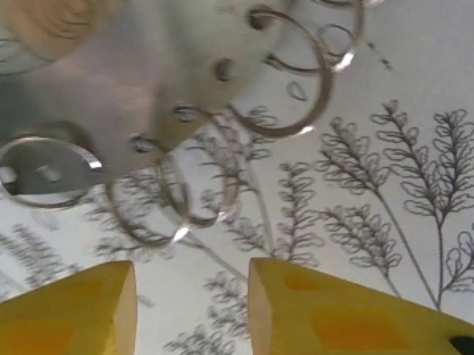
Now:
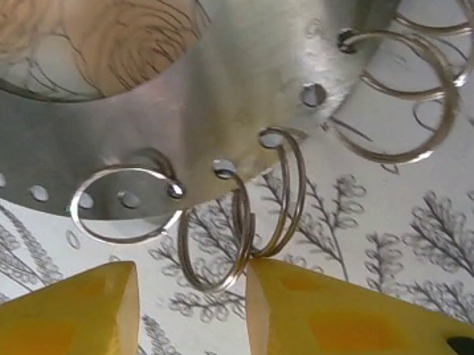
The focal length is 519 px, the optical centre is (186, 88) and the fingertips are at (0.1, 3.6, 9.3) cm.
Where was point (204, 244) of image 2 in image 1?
[126, 184]
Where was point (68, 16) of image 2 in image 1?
out of view
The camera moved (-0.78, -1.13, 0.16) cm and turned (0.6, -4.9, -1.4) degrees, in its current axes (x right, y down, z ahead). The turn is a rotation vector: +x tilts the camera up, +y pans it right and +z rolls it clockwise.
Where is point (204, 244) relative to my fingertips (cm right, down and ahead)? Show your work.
Match in image 1: (126, 184)
Lens distortion: small
Corrected for the turn = (126, 184) rotated by (-0.6, 4.9, 1.4) degrees = (168, 188)
Shift in y = 188 − 244 = -56 px
Pixels from centre = 188 − 88 = 100 px
Depth = (focal length × move down − pixels from centre × move ahead) / shift = (519 × (-1.13) − 100 × 0.16) / (-56) = (-586.47 − 16) / (-56) = -602.47 / (-56) = 10.8 cm
Right of the camera = (x − centre x) × depth / focal length = (204 − 186) × 10.8 / 519 = 0.4 cm
Down from the camera = (y − centre y) × depth / focal length = (244 − 88) × 10.8 / 519 = 3.2 cm
From the fingertips = (right, down, depth) − fingertips = (0.4, 3.2, 10.8) − (0.1, 3.6, 9.3) = (0.3, -0.4, 1.5) cm
Would closing now pinch that exact spot? maybe
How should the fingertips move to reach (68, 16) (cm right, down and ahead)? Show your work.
Match in image 1: out of view, so can't triangulate
Estimated depth ≈ 10.8 cm
Right of the camera = (x − centre x) × depth / focal length = (68 − 186) × 10.8 / 519 = -2.5 cm
Down from the camera = (y − centre y) × depth / focal length = (16 − 88) × 10.8 / 519 = -1.5 cm
From the fingertips = (right, down, depth) − fingertips = (-2.5, -1.5, 10.8) − (0.1, 3.6, 9.3) = (-2.6, -5.1, 1.5) cm
Would closing now pinch that exact spot? no
